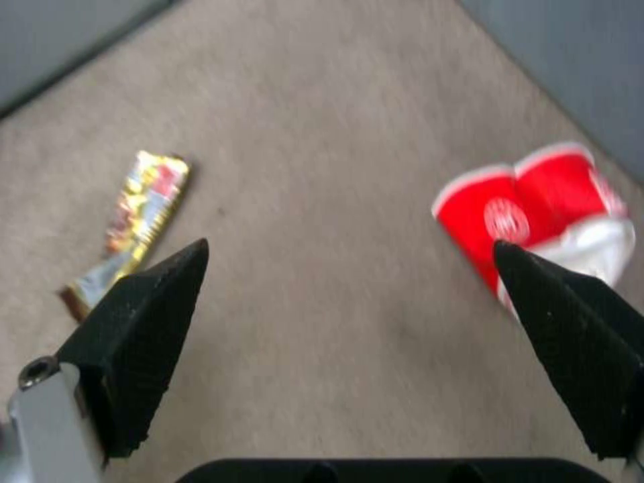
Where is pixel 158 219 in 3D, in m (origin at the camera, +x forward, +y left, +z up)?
(0.461, 0.233, 0.024)

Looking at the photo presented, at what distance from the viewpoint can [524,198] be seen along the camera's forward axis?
32.1 cm

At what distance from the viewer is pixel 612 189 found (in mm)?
303

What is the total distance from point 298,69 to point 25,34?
573 mm

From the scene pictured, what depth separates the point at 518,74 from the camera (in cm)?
40.7

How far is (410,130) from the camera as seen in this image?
1.382 ft

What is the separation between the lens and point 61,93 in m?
0.70

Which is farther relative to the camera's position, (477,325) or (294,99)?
(294,99)

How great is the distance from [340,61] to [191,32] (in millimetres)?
350

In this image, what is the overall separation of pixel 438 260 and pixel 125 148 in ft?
1.76

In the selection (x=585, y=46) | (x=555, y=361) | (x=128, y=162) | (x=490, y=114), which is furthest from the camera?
(x=128, y=162)

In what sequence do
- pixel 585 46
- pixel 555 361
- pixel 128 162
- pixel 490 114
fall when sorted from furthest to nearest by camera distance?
pixel 128 162, pixel 490 114, pixel 585 46, pixel 555 361

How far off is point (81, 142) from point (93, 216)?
167 millimetres

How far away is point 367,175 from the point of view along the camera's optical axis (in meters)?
0.41

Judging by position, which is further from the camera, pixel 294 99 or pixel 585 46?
pixel 294 99

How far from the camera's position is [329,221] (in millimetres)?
401

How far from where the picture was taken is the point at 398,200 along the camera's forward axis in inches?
15.24

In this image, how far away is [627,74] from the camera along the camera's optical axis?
278mm

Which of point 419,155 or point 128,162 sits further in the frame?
point 128,162

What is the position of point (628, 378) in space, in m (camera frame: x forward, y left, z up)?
(0.070, -0.066, -0.022)

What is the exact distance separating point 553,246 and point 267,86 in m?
0.43

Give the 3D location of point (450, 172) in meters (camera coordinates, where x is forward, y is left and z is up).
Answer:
(0.383, -0.151, 0.062)

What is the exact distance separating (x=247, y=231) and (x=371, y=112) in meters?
0.21
